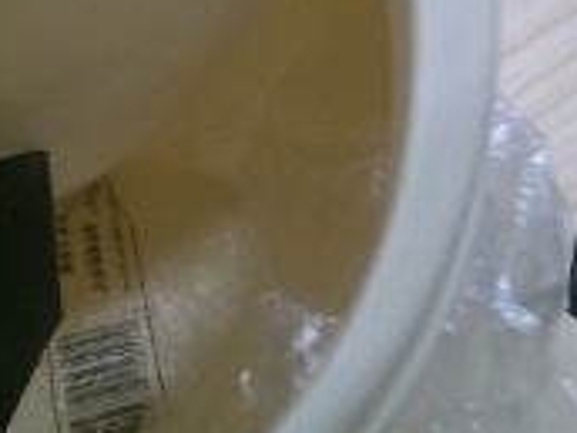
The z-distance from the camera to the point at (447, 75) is 6.7cm.
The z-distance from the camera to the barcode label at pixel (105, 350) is 20.5cm.
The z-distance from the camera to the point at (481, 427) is 20.2cm.
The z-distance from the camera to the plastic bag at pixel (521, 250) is 22.3cm.
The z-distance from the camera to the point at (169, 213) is 22.4cm.
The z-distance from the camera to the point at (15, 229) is 8.5cm.
